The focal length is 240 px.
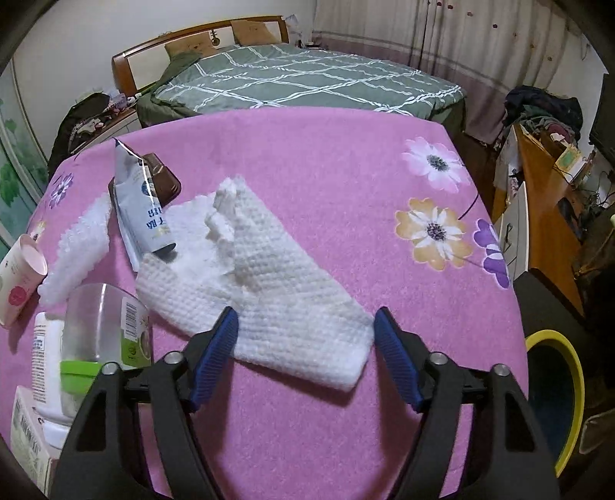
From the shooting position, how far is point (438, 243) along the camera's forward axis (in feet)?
0.505

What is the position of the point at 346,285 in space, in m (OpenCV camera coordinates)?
(0.025, 0.020, 0.138)

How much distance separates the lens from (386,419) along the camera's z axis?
3.67 inches

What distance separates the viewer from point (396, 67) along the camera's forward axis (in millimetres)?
1386

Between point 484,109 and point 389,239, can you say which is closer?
point 389,239

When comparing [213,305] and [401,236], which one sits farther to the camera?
[401,236]

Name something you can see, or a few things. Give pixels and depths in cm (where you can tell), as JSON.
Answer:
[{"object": "blue-white wrapper", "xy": [143, 207], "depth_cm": 13.6}, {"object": "yellow-rimmed bin", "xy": [554, 392]}, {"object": "wooden desk", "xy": [545, 215]}, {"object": "white paper towel", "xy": [268, 277], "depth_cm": 12.5}]

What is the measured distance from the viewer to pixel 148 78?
1.291 m

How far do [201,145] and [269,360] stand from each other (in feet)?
0.722

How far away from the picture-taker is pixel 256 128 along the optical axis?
8.81 inches

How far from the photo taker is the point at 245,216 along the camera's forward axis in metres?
0.138

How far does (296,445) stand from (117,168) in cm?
23.1

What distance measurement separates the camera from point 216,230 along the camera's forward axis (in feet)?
0.472

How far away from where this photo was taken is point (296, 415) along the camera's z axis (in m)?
0.097

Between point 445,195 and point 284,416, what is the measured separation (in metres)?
0.204

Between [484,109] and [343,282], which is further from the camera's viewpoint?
[484,109]

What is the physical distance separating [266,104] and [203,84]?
28.38 inches

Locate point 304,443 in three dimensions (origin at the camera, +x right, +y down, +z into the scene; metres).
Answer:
(0.000, 0.094, 0.088)
